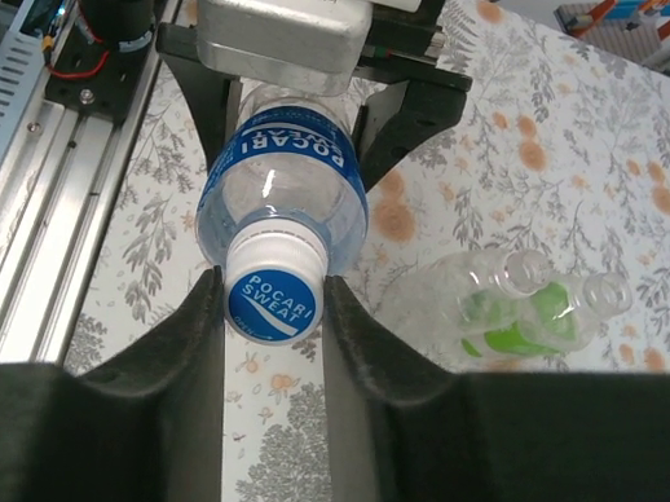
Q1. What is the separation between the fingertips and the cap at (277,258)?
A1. 0.6 inches

